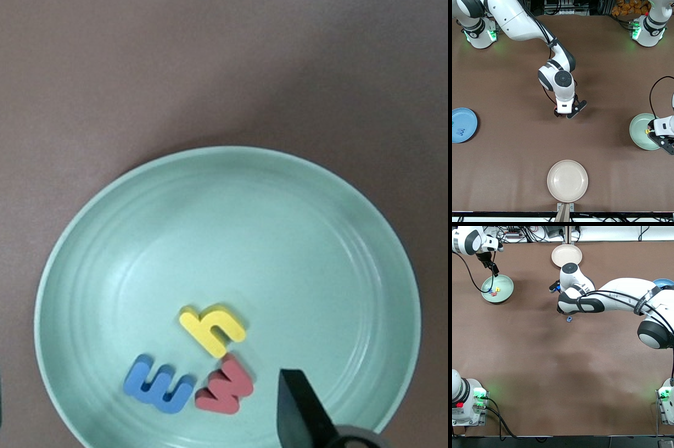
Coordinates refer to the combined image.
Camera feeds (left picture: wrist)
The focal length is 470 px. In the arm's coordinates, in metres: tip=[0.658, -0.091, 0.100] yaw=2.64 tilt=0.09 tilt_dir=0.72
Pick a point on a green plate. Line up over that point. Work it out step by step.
Green plate: pixel (266, 219)
Going straight down, the gripper lands at: (157, 294)
Gap right in the image ~ 0.059 m
Gap up in the image ~ 0.043 m
Image right, in the arm's axes = (cos(yaw), sin(yaw)) = (cos(2.64), sin(2.64)) = (-0.877, 0.481)
Image up, in the arm's axes = (-sin(yaw), cos(yaw)) = (-0.481, -0.877)
Move = gap right * image right + gap up * image up = 0.059 * (-0.877, 0.481) + 0.043 * (-0.481, -0.877) = (-0.072, -0.009) m
Target = tip + move = (0.658, -0.091) + (-0.072, -0.009) = (0.586, -0.100) m
Distance to move = sqrt((-0.072)**2 + (-0.009)**2) = 0.073 m
Already lined up (within 0.02 m)? 0.073 >= 0.02, so no
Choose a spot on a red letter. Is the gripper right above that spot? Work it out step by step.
Red letter: pixel (224, 386)
Going straight down, the gripper lands at: (157, 294)
Gap right in the image ~ 0.037 m
Gap up in the image ~ -0.054 m
Image right, in the arm's axes = (cos(yaw), sin(yaw)) = (cos(2.64), sin(2.64)) = (-0.877, 0.481)
Image up, in the arm's axes = (-sin(yaw), cos(yaw)) = (-0.481, -0.877)
Move = gap right * image right + gap up * image up = 0.037 * (-0.877, 0.481) + (-0.054) * (-0.481, -0.877) = (-0.006, 0.065) m
Target = tip + move = (0.658, -0.091) + (-0.006, 0.065) = (0.652, -0.026) m
Distance to move = sqrt((-0.006)**2 + 0.065**2) = 0.065 m
Lined up (within 0.02 m)? 0.065 >= 0.02, so no
